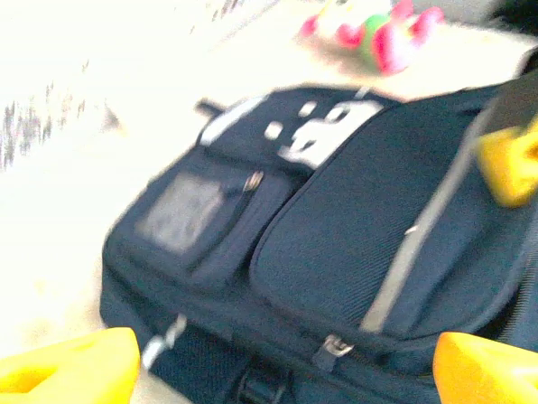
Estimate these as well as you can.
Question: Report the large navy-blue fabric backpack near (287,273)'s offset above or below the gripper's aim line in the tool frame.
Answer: Move the gripper 2.1 inches down.

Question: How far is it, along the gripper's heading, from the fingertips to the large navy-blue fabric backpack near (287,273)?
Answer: Around 4.5 inches to go.

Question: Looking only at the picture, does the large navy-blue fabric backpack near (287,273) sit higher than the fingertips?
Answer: Yes.

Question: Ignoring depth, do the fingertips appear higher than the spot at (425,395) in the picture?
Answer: Yes.

